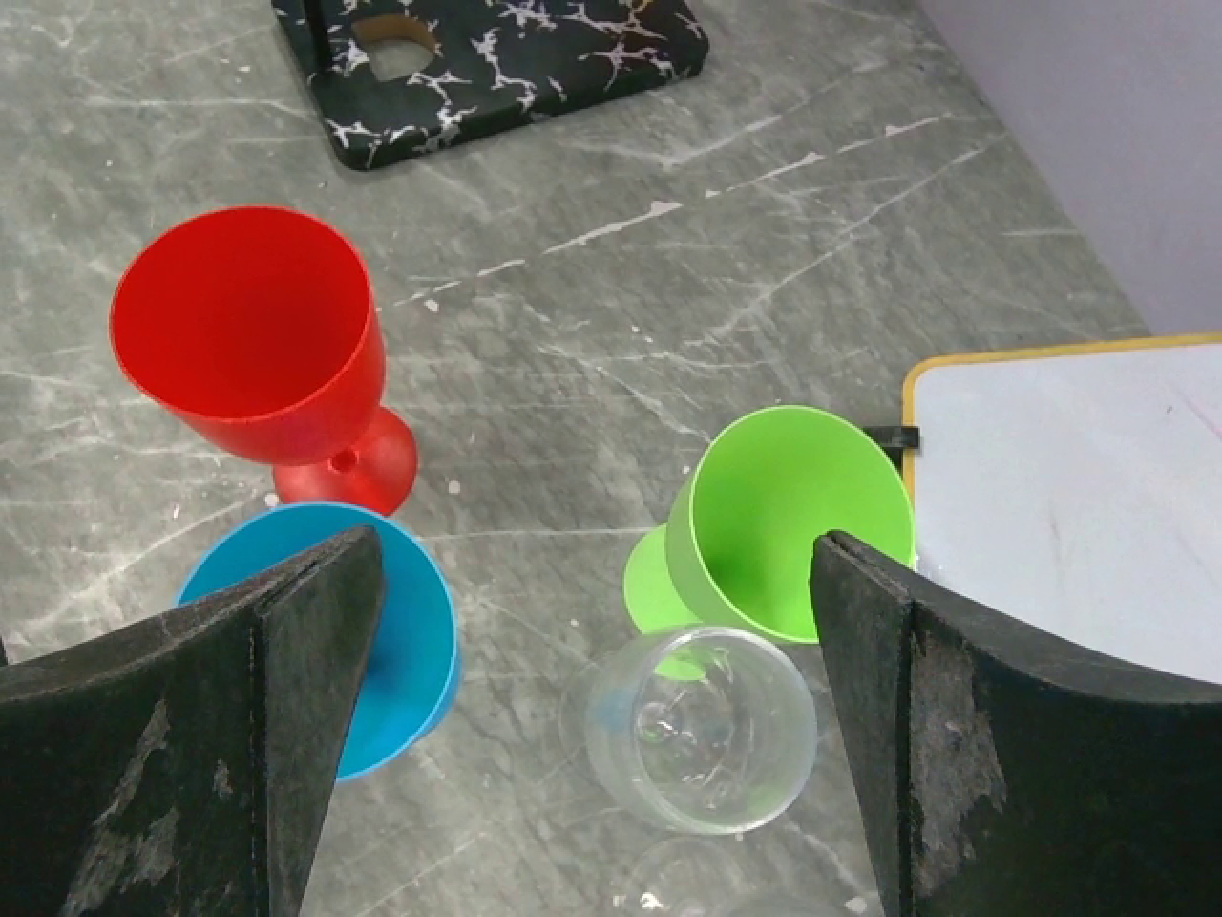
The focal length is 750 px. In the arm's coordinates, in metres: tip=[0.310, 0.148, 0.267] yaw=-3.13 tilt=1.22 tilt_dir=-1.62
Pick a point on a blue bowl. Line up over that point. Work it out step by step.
Blue bowl: pixel (413, 673)
Spot straight below the gripper: (541, 643)
Error right in the picture ≈ -0.052 m
Error up in the picture ≈ -0.019 m
Picture right, in the arm's axes = (cos(yaw), sin(yaw)) = (cos(-3.13), sin(-3.13)) = (-1.000, -0.012)
Picture up, in the arm's axes = (-sin(yaw), cos(yaw)) = (0.012, -1.000)
Move = error right × picture right + error up × picture up = -0.052 × (-1.000, -0.012) + (-0.019) × (0.012, -1.000) = (0.052, 0.020) m
Goal = tip + move = (0.310, 0.148) + (0.052, 0.020) = (0.362, 0.168) m
Length of the move = √(0.052² + 0.020²) = 0.056 m
Already lined up (within 0.02 m)? 0.056 ≥ 0.02, so no
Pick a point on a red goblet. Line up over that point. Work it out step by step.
Red goblet: pixel (243, 319)
Spot straight below the gripper: (541, 643)
Error right in the picture ≈ -0.129 m
Error up in the picture ≈ 0.113 m
Picture right, in the arm's axes = (cos(yaw), sin(yaw)) = (cos(-3.13), sin(-3.13)) = (-1.000, -0.012)
Picture up, in the arm's axes = (-sin(yaw), cos(yaw)) = (0.012, -1.000)
Move = error right × picture right + error up × picture up = -0.129 × (-1.000, -0.012) + 0.113 × (0.012, -1.000) = (0.130, -0.111) m
Goal = tip + move = (0.310, 0.148) + (0.130, -0.111) = (0.440, 0.037) m
Length of the move = √(0.130² + (-0.111)²) = 0.171 m
Already lined up (within 0.02 m)? 0.171 ≥ 0.02, so no
